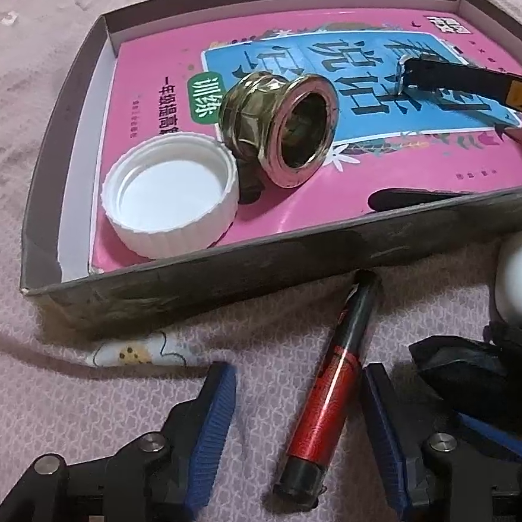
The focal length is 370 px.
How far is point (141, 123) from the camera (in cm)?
16.1
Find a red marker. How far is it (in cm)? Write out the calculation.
Location: (334, 386)
Edge pixels: (312, 384), (353, 399)
Size in the image = √((353 − 312)² + (399 − 384)²) = 44 px
Actual size ≈ 1.3 cm
Depth = focal length × actual size ÷ size in the image = 370 × 1.3 ÷ 44 = 10.9 cm
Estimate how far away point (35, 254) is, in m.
0.10
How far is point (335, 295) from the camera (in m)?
0.13
